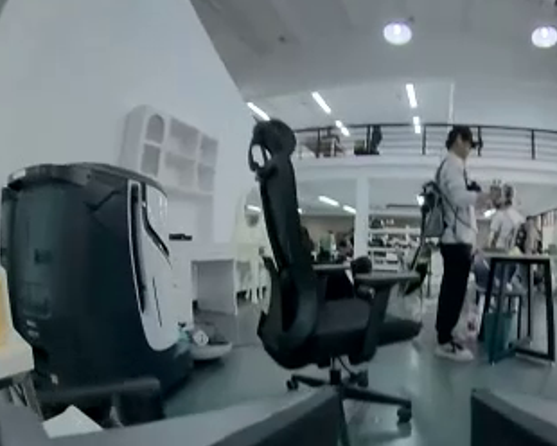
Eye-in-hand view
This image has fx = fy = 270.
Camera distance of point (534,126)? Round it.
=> About 4.0 metres from the camera.
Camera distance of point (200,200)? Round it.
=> About 3.1 metres from the camera.
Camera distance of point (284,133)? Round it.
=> About 0.9 metres from the camera.
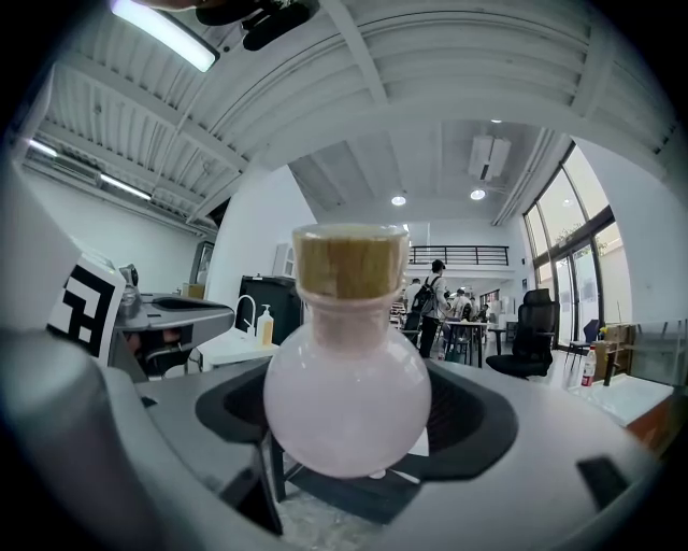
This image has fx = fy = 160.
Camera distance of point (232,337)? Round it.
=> About 1.1 metres from the camera.
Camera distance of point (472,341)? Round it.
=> About 2.1 metres from the camera.
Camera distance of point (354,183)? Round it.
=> About 5.8 metres from the camera.
